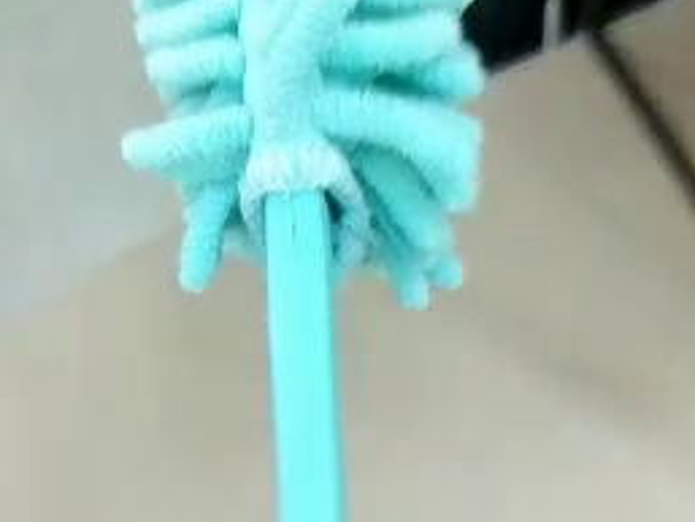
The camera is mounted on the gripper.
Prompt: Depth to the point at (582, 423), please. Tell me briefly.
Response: Close to 16.4 inches.

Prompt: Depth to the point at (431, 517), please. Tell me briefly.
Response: Close to 16.2 inches.

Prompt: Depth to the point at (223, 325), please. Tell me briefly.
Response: Close to 18.0 inches.

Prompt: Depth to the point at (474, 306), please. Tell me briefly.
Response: Close to 17.4 inches.

